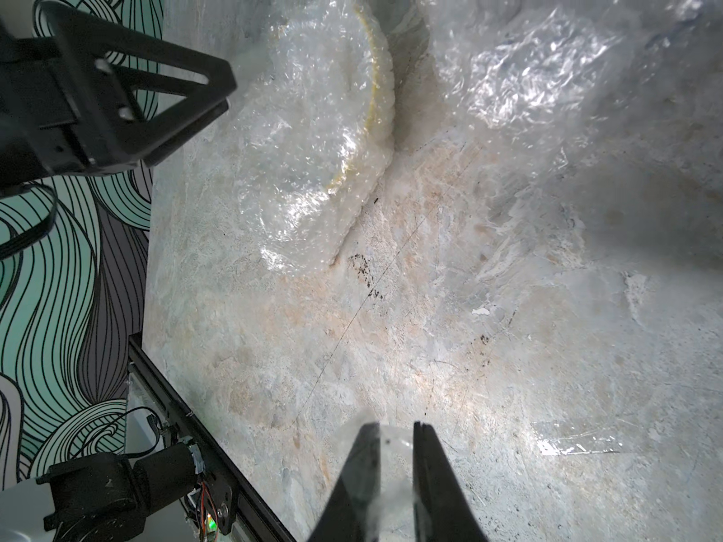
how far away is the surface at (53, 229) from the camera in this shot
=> The depth is 0.535 m.
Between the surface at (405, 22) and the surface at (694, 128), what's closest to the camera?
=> The surface at (694, 128) is in front.
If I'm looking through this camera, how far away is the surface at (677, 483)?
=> It's 0.136 m away.
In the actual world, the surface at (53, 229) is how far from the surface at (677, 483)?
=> Roughly 0.777 m in a straight line.
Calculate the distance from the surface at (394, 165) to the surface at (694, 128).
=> Estimated: 0.164 m.
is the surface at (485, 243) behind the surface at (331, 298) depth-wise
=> nope
